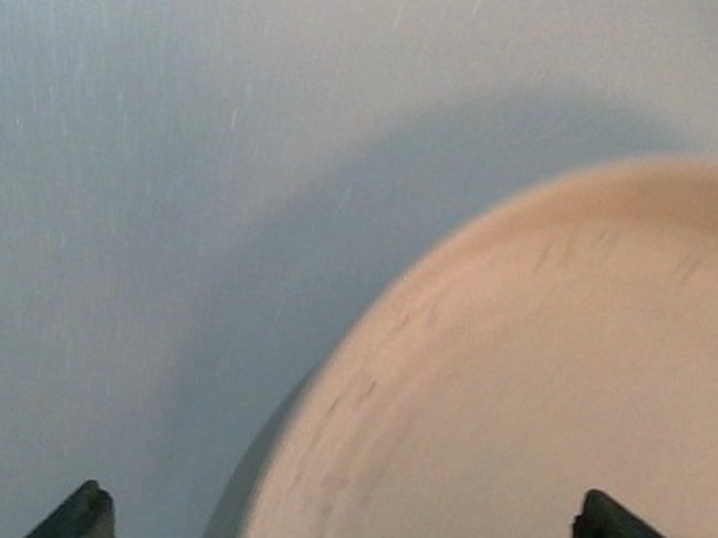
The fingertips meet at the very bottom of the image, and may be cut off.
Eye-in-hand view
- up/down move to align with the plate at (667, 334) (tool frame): 36 mm down.
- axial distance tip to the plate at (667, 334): 108 mm.
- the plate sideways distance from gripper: 96 mm to the right.
